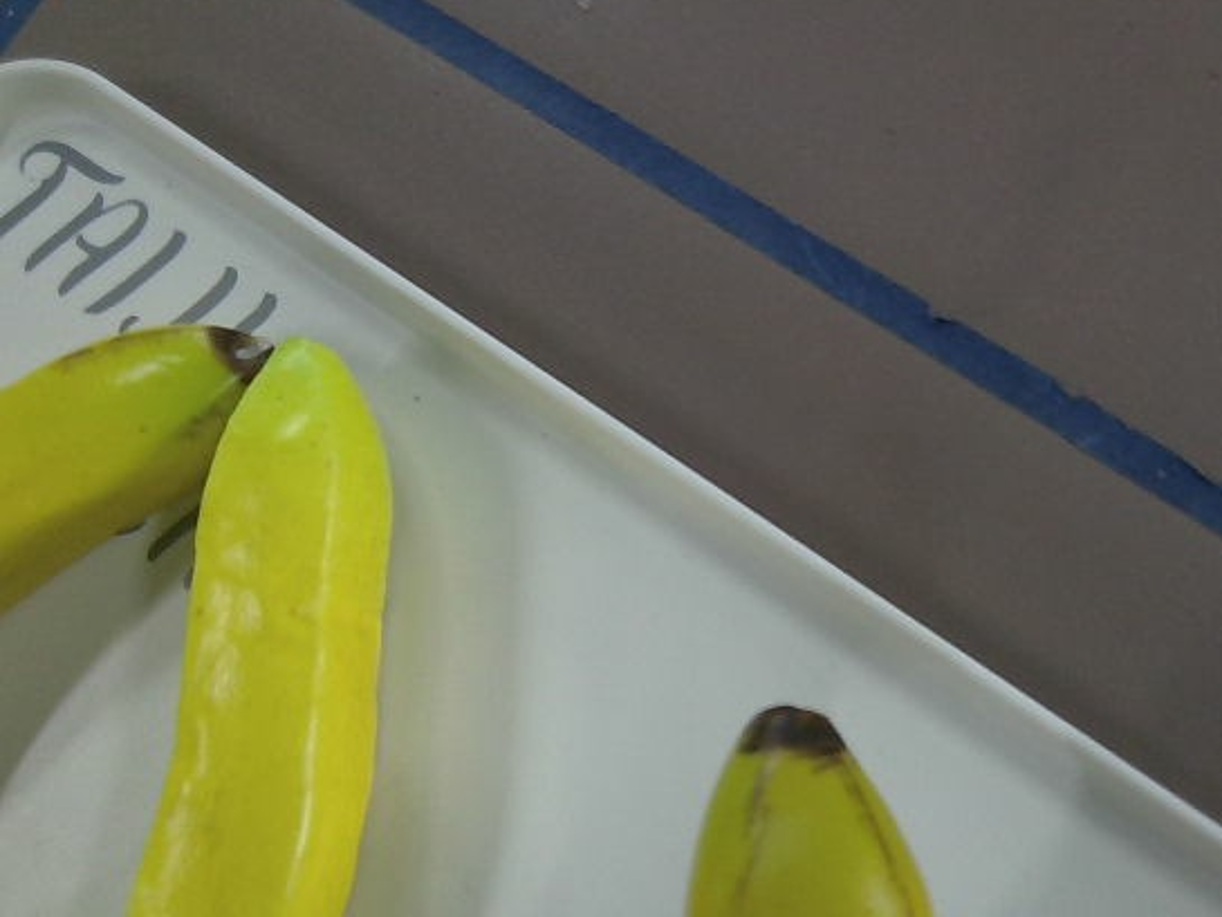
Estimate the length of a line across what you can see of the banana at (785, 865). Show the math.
True span ≈ 3.0 cm
Opposite edges: (693, 865), (913, 865)
Apparent span = 913 − 693 = 220 px
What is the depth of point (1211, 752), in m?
0.202
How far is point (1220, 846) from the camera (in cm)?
19.6
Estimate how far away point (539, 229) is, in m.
0.230
